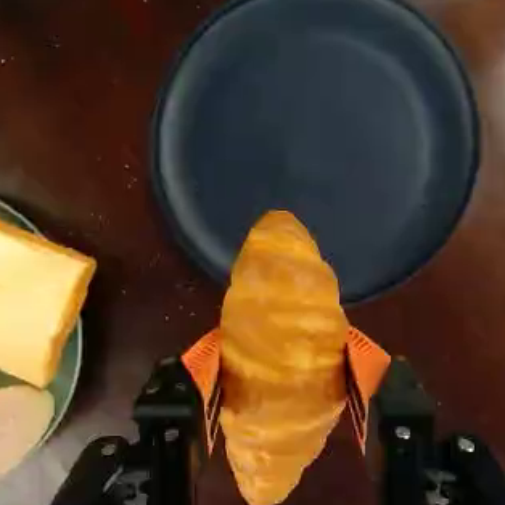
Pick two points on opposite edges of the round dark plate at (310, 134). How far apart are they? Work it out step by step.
Real size ≈ 25.6 cm
Edge pixels: (158, 108), (476, 164)
Apparent size = √((476 - 158)² + (164 - 108)²) = 323 px
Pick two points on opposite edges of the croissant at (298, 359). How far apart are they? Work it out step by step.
Real size ≈ 5.2 cm
Edge pixels: (222, 359), (343, 359)
Apparent size = 343 - 222 = 121 px
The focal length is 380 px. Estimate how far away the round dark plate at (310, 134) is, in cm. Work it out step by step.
Distance from the camera = focal length · real size / apparent size = 380 · 25.6 / 323 = 30.1 cm
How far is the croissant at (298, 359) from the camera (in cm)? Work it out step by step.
Distance from the camera = focal length · real size / apparent size = 380 · 5.2 / 121 = 16.3 cm
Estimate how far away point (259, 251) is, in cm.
17.2
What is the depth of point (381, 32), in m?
0.302
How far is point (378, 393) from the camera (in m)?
0.138
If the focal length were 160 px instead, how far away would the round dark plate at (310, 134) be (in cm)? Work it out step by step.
Distance from the camera = focal length · real size / apparent size = 160 · 25.6 / 323 = 12.7 cm
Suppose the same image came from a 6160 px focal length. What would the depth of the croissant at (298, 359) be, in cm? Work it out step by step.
Distance from the camera = focal length · real size / apparent size = 6160 · 5.2 / 121 = 264.7 cm
